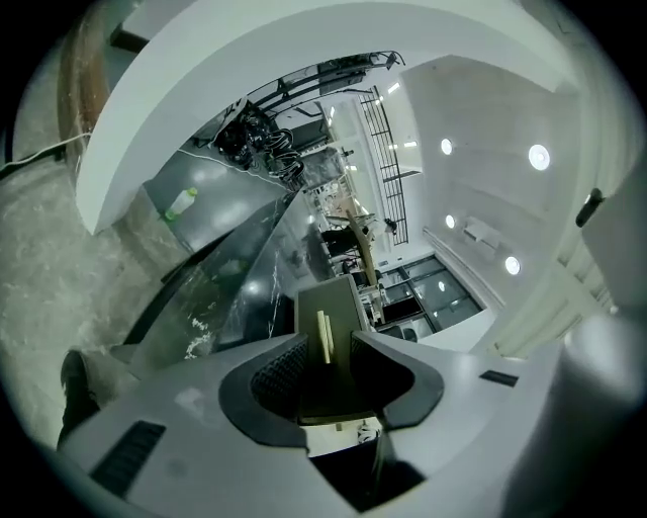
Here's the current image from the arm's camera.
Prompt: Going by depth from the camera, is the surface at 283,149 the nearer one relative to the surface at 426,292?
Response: yes

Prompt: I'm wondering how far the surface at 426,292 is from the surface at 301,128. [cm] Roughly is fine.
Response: about 655 centimetres

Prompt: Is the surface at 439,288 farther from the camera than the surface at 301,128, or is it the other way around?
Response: the surface at 439,288

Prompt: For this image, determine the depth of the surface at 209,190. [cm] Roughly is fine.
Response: about 76 centimetres

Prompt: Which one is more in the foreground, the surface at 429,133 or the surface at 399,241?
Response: the surface at 429,133

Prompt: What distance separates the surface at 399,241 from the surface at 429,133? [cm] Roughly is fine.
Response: about 510 centimetres

